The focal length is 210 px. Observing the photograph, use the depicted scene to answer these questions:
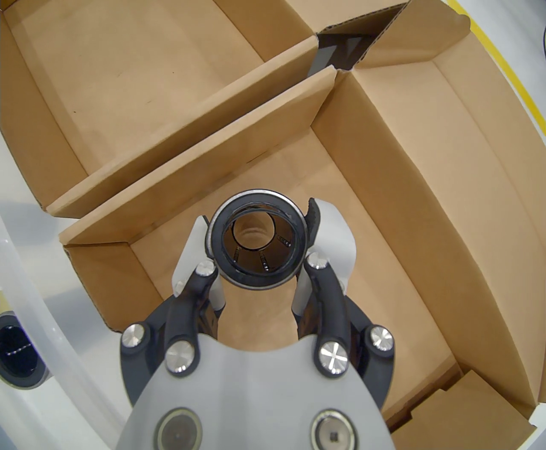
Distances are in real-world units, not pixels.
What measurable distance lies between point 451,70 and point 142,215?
1.231 ft

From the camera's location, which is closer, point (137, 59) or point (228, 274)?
point (228, 274)

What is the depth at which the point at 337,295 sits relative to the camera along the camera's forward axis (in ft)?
0.247

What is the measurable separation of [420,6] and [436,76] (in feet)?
0.461

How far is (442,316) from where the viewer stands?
18.0 centimetres

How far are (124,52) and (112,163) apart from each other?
0.156 meters

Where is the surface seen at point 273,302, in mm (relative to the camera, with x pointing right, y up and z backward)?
(7, -77, -185)

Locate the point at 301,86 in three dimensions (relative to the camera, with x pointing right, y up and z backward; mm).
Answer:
(23, 86, -131)

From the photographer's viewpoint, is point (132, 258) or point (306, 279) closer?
point (306, 279)

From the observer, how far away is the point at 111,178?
127 mm

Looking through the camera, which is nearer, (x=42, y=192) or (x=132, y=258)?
(x=42, y=192)

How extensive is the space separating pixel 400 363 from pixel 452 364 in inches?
2.48

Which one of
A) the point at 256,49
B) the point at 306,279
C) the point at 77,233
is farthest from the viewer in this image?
the point at 256,49

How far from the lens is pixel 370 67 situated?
0.470 feet

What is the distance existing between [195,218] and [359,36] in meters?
0.197

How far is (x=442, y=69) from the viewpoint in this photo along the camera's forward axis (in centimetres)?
22.9

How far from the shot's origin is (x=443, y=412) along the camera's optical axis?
16.2 cm

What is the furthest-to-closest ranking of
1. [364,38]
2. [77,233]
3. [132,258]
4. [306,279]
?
[132,258] > [364,38] > [77,233] > [306,279]

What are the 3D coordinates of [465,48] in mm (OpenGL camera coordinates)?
(246, 207, -218)

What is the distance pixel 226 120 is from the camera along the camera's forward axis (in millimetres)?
146

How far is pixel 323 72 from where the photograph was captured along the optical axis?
131 mm

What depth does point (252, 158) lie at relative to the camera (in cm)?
18.8

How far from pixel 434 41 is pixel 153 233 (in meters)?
0.335
